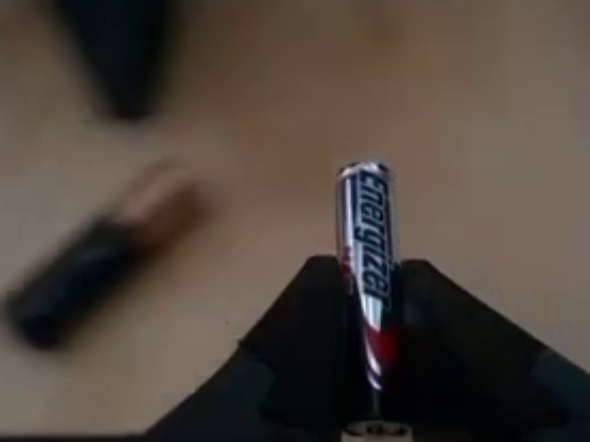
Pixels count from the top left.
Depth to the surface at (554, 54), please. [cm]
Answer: 15.1
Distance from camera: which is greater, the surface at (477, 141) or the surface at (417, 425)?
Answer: surface at (477, 141)
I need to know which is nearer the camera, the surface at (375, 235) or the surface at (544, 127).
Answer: surface at (375, 235)
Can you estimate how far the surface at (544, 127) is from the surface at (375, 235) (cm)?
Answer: 6.1
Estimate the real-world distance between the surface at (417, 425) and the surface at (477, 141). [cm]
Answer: 7.4
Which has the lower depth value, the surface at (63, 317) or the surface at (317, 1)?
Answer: surface at (63, 317)
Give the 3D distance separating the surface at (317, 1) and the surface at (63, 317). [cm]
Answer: 10.0
